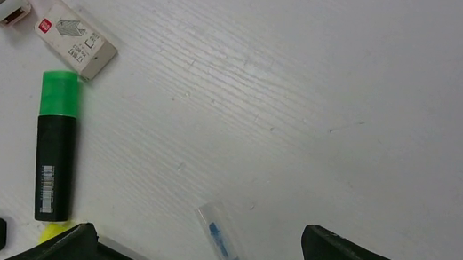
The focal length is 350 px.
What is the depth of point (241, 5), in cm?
23.5
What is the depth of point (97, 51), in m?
0.235
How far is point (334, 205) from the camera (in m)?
0.212
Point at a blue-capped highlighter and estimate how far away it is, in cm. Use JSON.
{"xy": [211, 213], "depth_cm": 22.6}
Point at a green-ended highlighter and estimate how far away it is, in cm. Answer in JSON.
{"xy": [60, 86], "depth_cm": 23.9}
